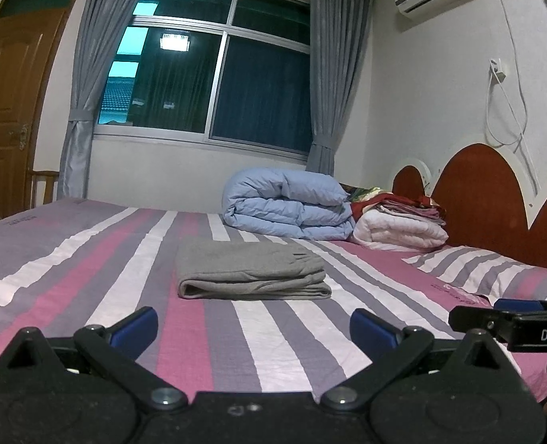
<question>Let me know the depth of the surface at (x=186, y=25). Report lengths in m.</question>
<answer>1.75 m.</answer>
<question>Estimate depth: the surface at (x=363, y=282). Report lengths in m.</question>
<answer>0.67 m.</answer>
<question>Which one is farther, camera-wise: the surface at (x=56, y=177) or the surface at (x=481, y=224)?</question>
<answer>The surface at (x=56, y=177).</answer>
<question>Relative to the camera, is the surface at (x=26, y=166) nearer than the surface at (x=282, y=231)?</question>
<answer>No.</answer>
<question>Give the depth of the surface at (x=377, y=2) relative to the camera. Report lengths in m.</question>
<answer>2.03 m.</answer>
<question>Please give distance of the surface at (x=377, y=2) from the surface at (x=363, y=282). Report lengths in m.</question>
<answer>2.65 m.</answer>
